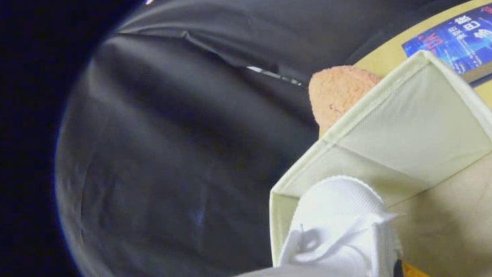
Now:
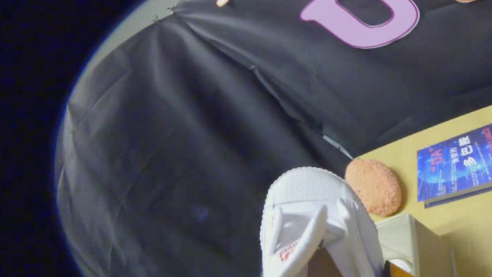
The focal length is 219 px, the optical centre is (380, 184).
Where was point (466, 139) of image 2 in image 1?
[464, 18]
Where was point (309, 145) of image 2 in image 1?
[263, 89]
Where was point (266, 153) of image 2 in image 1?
[213, 112]
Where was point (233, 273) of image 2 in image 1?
[212, 275]
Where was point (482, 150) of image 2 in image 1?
out of view
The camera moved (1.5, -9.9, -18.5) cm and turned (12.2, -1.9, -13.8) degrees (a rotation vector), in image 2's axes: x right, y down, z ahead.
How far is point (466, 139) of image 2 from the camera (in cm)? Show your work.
Match in image 1: (464, 18)
Lens distortion: too large to triangulate
Depth ≈ 48.6 cm
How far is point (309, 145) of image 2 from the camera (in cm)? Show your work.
Match in image 1: (263, 89)
Lens distortion: too large to triangulate
Depth ≈ 79.6 cm
